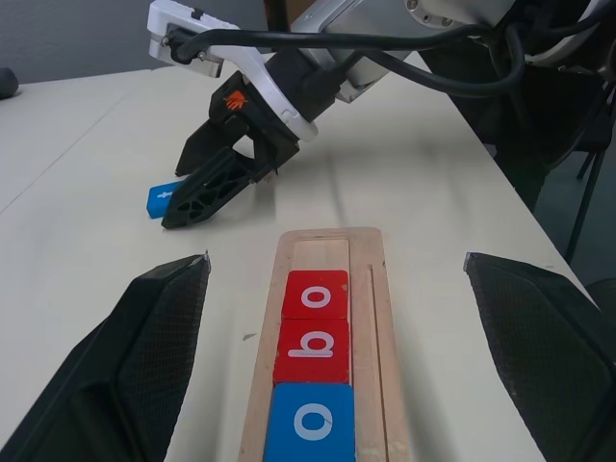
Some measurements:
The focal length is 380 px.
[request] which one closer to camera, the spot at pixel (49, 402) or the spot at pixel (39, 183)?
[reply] It looks like the spot at pixel (49, 402) is nearer.
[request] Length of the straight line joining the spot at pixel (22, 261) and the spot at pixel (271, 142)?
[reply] Roughly 18.5 cm in a straight line.
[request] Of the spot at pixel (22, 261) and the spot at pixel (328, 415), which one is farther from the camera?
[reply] The spot at pixel (22, 261) is further.
